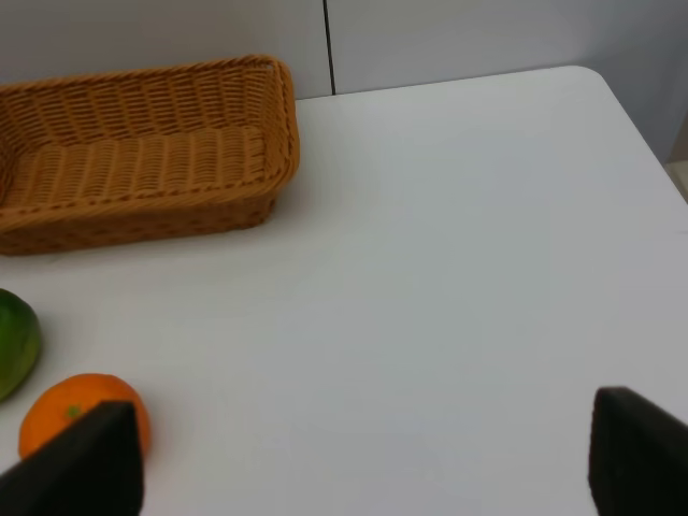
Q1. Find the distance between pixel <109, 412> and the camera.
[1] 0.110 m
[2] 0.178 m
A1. [1]

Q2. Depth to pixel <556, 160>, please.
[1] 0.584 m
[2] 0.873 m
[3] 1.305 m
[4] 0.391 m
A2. [1]

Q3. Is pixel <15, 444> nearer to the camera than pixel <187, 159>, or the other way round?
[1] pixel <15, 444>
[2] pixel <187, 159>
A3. [1]

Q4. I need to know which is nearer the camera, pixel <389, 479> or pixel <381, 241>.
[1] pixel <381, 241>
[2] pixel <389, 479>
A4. [2]

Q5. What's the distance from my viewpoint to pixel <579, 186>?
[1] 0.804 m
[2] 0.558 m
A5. [2]

